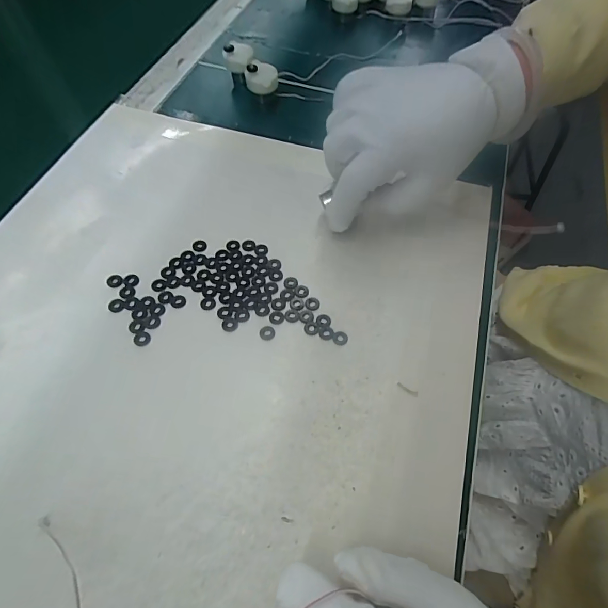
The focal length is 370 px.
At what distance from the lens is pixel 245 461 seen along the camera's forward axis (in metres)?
0.22

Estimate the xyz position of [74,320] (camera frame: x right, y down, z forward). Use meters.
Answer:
(-0.158, 0.014, 0.273)

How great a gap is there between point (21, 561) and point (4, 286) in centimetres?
18.6

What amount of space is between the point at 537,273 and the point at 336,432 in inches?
14.91

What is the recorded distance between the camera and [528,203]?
1.14 metres

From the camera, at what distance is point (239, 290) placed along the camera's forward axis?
0.932 feet

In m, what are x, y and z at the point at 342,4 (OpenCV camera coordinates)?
(0.051, -0.356, 0.476)

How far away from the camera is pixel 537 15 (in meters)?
0.26

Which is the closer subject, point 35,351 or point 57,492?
point 57,492

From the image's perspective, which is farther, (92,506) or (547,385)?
(547,385)

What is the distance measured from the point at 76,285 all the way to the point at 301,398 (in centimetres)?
18.9

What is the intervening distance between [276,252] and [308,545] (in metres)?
0.21

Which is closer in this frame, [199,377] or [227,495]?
[227,495]

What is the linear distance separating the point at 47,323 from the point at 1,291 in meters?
0.05

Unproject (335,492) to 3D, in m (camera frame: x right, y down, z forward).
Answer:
(0.019, 0.112, 0.204)

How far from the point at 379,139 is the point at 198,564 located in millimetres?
273

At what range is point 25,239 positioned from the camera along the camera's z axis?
1.030 feet

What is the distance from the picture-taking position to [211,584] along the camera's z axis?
0.605ft

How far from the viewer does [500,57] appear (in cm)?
24.2

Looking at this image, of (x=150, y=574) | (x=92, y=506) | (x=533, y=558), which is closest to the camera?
(x=150, y=574)

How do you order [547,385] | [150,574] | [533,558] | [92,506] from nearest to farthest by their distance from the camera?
[150,574] → [92,506] → [547,385] → [533,558]

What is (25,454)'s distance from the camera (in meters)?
0.23

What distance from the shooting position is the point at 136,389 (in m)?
0.24
